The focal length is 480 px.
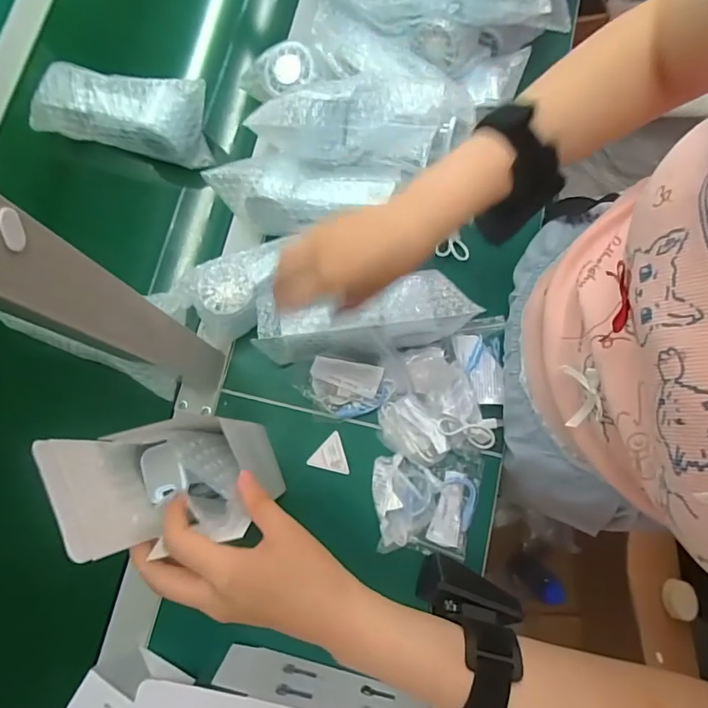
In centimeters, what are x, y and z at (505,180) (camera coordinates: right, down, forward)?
(10.3, -11.8, 32.3)

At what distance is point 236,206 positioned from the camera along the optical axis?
1.586 ft

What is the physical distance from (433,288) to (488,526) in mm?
242

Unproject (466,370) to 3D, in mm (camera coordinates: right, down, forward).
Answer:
(114, 17, 484)

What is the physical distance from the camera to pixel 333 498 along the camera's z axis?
47.8 centimetres

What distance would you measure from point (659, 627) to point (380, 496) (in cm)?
76.6

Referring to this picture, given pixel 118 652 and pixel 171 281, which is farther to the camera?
pixel 171 281

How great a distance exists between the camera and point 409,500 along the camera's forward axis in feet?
1.49

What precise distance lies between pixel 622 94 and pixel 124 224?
104.3cm

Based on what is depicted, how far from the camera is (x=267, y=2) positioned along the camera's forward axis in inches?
40.38

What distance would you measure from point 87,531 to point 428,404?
1.026 ft

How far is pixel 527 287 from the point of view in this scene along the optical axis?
0.42 metres

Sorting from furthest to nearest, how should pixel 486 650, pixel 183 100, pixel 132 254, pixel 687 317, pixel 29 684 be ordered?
pixel 132 254, pixel 29 684, pixel 183 100, pixel 486 650, pixel 687 317

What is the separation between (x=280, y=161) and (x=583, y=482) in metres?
0.40

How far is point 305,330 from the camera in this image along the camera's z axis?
0.44 meters

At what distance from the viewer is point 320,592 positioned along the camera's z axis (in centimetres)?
27.2

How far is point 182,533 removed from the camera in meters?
0.27

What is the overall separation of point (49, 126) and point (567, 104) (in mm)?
526

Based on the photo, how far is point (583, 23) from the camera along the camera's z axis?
37.07 inches

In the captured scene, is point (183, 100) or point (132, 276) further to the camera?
point (132, 276)

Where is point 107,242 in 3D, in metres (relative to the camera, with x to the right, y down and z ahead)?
(-0.564, -0.255, 1.093)

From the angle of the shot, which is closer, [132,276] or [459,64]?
[459,64]

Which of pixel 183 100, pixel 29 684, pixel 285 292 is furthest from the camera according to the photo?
pixel 29 684
